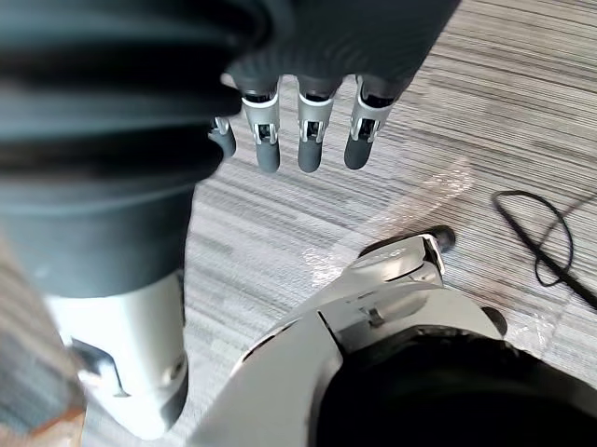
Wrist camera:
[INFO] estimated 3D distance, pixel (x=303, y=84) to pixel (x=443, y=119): 540 mm
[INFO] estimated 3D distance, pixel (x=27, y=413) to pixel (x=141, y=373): 1221 mm
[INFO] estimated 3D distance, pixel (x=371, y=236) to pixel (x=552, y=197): 316 mm
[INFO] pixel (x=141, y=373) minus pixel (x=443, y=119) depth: -471 mm
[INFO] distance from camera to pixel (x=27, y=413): 850 mm
